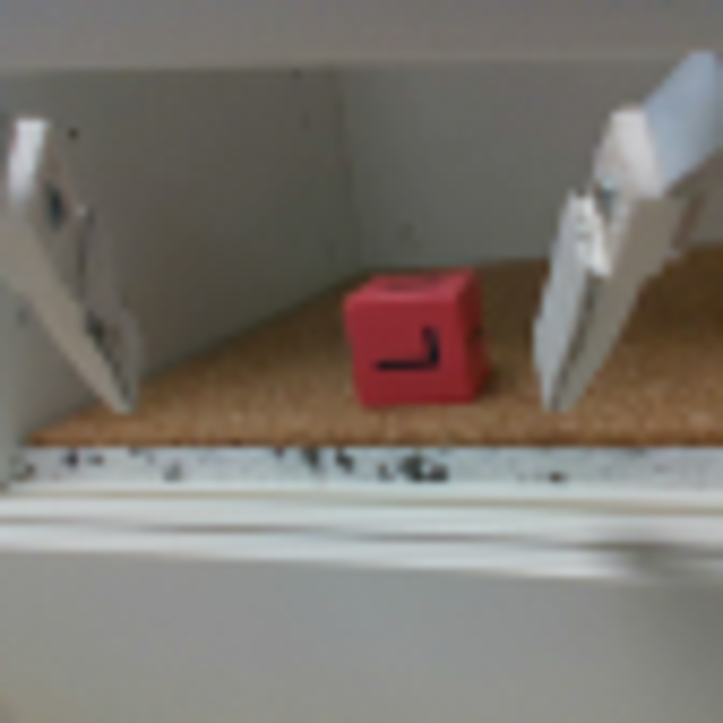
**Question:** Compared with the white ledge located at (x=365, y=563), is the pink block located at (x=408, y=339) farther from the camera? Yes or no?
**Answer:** Yes.

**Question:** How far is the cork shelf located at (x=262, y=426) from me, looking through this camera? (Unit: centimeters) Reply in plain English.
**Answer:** The estimated depth of the cork shelf located at (x=262, y=426) from the camera is 27.8 cm.

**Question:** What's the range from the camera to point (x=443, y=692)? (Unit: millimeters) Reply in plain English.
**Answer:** Point (x=443, y=692) appears at a camera distance of 212 mm.

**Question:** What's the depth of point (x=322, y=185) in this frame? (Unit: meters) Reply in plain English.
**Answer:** Point (x=322, y=185) appears at a camera distance of 0.514 m.

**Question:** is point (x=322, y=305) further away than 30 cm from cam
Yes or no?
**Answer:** Yes.

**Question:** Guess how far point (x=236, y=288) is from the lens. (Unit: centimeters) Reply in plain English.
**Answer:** In camera coordinates, point (x=236, y=288) has a depth of 42.3 cm.

